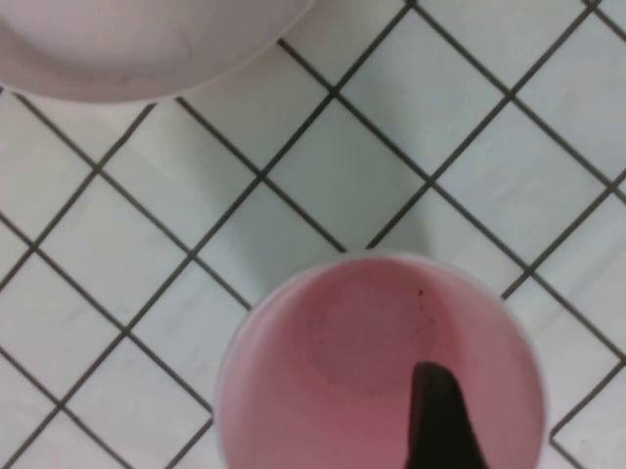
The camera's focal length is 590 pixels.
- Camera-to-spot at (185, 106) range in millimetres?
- The distance between the lens and the spot at (185, 106) is 257 mm.
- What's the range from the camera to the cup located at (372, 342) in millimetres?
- The cup located at (372, 342) has a depth from the camera of 246 mm.
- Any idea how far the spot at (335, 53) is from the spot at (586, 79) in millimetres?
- The spot at (335, 53) and the spot at (586, 79) sit about 99 mm from each other.
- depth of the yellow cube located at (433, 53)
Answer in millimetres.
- I don't see the yellow cube anywhere in the frame.
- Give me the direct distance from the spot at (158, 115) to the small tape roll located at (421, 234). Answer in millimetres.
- I don't see the small tape roll anywhere in the frame.
